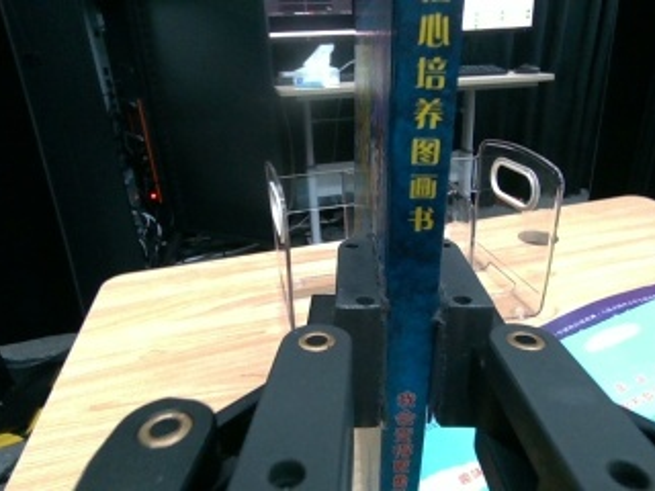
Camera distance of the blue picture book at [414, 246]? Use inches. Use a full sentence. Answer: The blue picture book at [414, 246] appears at a camera distance of 3 inches.
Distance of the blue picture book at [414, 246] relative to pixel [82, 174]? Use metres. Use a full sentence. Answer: The distance separating pixel [82, 174] and the blue picture book at [414, 246] is roughly 1.52 metres.
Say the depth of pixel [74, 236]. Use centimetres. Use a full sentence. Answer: Pixel [74, 236] is at a depth of 144 centimetres.
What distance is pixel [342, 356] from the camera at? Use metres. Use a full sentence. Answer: From the viewpoint of this photo, pixel [342, 356] is 0.07 metres away.
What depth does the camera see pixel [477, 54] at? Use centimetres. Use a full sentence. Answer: The range from the camera to pixel [477, 54] is 208 centimetres.
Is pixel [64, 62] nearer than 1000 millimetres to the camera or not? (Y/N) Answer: N.
